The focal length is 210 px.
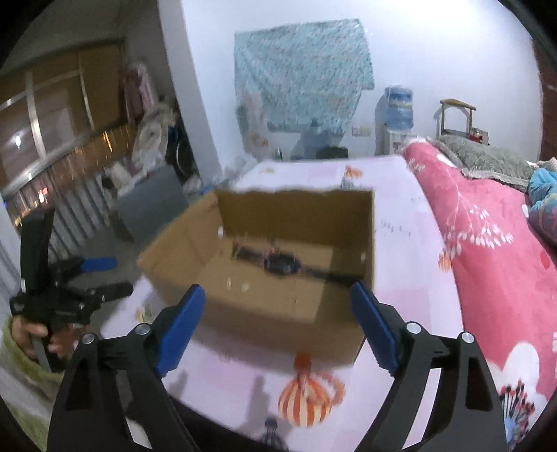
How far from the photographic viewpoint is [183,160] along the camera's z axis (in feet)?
6.615

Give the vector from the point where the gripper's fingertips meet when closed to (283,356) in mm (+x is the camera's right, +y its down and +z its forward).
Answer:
(9, 121, 105)

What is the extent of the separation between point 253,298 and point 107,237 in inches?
83.89

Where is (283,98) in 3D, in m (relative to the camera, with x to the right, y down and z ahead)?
(0.074, -1.274, 1.794)

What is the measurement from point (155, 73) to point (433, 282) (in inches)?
115.59

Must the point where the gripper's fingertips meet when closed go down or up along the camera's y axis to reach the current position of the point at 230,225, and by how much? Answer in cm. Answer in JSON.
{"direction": "up", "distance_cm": 4.5}

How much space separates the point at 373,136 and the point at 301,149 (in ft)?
2.410

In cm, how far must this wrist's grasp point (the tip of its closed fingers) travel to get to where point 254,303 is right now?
19.8

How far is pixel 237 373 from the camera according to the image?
0.223 metres

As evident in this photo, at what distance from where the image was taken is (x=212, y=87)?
1527mm

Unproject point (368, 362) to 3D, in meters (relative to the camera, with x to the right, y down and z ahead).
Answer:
(0.110, 0.156, 0.200)

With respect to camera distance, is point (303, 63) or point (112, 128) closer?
point (303, 63)

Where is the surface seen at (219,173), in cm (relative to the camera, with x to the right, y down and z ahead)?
(-51.2, -51.4, 186.8)

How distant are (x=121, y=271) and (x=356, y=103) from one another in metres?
2.364

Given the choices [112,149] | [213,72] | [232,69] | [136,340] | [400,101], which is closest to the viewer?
[136,340]

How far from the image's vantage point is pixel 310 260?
1.172 ft

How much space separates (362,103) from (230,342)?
2059 mm

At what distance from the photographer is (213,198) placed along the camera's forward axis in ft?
1.328

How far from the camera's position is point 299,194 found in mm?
345

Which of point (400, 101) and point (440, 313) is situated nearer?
point (440, 313)

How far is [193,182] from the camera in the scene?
2.001 m

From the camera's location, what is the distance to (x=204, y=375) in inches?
8.78

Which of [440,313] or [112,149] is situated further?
[112,149]

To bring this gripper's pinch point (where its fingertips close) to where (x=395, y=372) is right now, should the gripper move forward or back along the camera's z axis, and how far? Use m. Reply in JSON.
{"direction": "back", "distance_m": 0.075}

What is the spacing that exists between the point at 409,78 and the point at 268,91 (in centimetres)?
136.0

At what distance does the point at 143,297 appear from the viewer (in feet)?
1.140

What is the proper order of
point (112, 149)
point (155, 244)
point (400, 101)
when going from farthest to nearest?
1. point (112, 149)
2. point (400, 101)
3. point (155, 244)
